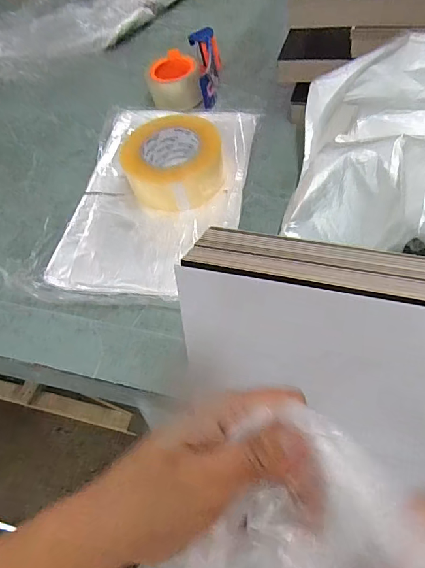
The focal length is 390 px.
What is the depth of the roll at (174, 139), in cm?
52.3
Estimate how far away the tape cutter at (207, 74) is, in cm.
64.3
